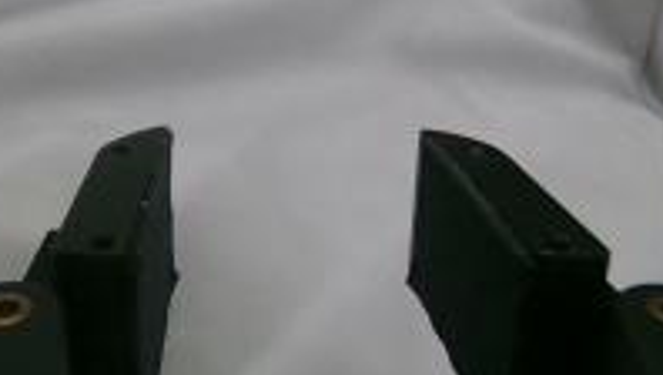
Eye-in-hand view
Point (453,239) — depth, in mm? 87 mm from the camera.
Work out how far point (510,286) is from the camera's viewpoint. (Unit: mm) It's roughly 74 mm from the lens.
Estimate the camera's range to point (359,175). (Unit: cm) Point (359,175) sits about 14.3 cm away.
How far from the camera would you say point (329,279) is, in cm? Close to 11.8 cm.
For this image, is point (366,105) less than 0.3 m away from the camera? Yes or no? Yes
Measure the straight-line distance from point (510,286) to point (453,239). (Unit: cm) approx 1.4 cm
